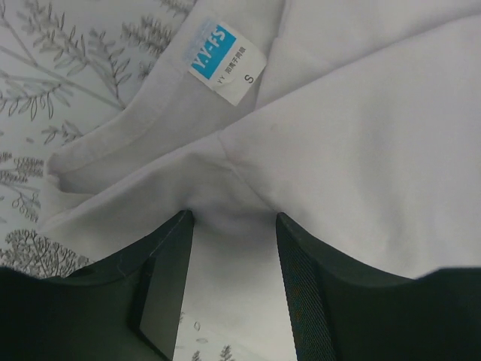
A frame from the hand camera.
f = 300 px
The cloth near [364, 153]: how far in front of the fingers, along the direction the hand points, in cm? 2.5 cm
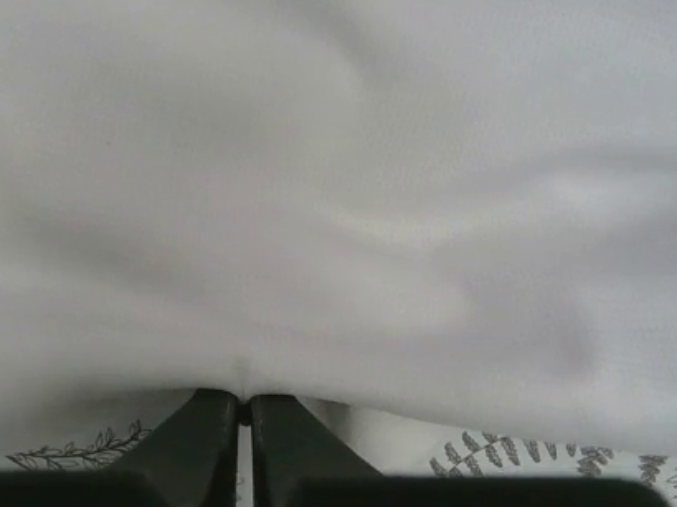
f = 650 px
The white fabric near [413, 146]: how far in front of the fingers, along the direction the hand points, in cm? 2.6 cm
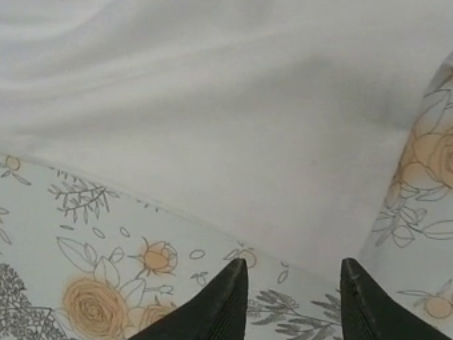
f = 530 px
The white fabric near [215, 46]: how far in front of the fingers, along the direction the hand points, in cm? 10.9 cm
